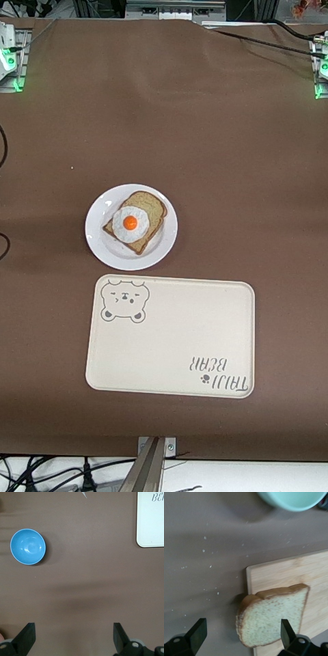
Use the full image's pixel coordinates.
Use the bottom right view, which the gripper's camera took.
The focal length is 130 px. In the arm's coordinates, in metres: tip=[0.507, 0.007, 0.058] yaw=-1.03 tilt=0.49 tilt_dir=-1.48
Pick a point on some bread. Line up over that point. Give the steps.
Bread: pixel (271, 613)
Going straight down, the gripper lands at: (229, 599)
Offset right in the picture ≈ 0.064 m
Offset up in the picture ≈ -0.028 m
Picture right, in the arm's axes = (cos(yaw), sin(yaw)) = (cos(-1.03), sin(-1.03)) = (0.515, -0.857)
Picture up, in the arm's axes = (-sin(yaw), cos(yaw)) = (0.857, 0.515)
Move = offset right × picture right + offset up × picture up = 0.064 × (0.515, -0.857) + (-0.028) × (0.857, 0.515) = (0.009, -0.069) m
New position = tip + move = (0.507, 0.007) + (0.009, -0.069) = (0.516, -0.062) m
Length of the move = √(0.009² + (-0.069)²) = 0.070 m
Already lined up (within 0.02 m)? 0.070 ≥ 0.02, so no
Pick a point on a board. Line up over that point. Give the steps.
Board: pixel (307, 577)
Going straight down, the gripper lands at: (229, 599)
Offset right in the picture ≈ 0.161 m
Offset up in the picture ≈ 0.017 m
Picture right, in the arm's axes = (cos(yaw), sin(yaw)) = (cos(-1.03), sin(-1.03)) = (0.515, -0.857)
Picture up, in the arm's axes = (-sin(yaw), cos(yaw)) = (0.857, 0.515)
Move = offset right × picture right + offset up × picture up = 0.161 × (0.515, -0.857) + 0.017 × (0.857, 0.515) = (0.097, -0.129) m
New position = tip + move = (0.507, 0.007) + (0.097, -0.129) = (0.604, -0.122) m
Length of the move = √(0.097² + (-0.129)²) = 0.161 m
Already lined up (within 0.02 m)? 0.161 ≥ 0.02, so no
